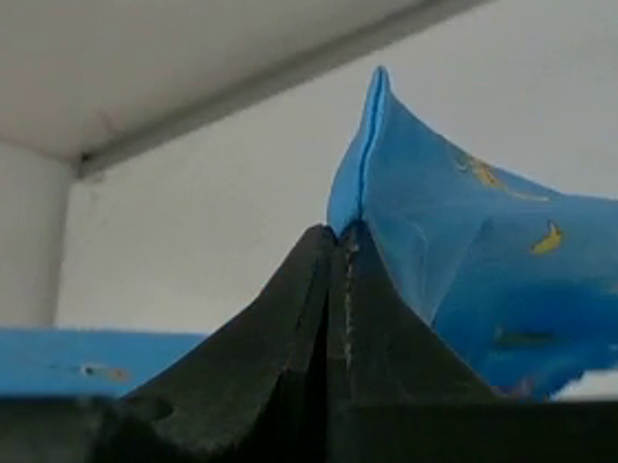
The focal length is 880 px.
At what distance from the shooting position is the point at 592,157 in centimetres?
63.1

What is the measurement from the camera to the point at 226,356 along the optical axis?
0.09 meters

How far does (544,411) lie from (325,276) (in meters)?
0.08

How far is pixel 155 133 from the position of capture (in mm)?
991

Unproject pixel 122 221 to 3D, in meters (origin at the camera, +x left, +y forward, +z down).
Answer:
(0.205, 0.987, -0.013)

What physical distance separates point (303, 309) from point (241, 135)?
800 millimetres

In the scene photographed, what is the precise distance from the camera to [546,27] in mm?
686

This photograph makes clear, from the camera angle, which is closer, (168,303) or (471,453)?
(471,453)

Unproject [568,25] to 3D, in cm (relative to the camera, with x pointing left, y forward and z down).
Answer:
(-20.8, 67.3, -16.4)

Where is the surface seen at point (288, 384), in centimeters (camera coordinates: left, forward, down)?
(0.2, 8.3, 1.4)

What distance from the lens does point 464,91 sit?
0.72 m

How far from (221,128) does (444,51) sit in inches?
10.74

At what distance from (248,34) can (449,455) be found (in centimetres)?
84.0

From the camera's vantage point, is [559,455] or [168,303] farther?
[168,303]

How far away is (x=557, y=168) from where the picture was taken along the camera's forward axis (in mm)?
649

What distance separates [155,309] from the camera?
909mm

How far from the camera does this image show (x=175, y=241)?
91.9cm

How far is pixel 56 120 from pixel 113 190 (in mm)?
102

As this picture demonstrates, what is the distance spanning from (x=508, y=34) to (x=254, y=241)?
308 mm

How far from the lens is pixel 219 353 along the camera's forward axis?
92 millimetres
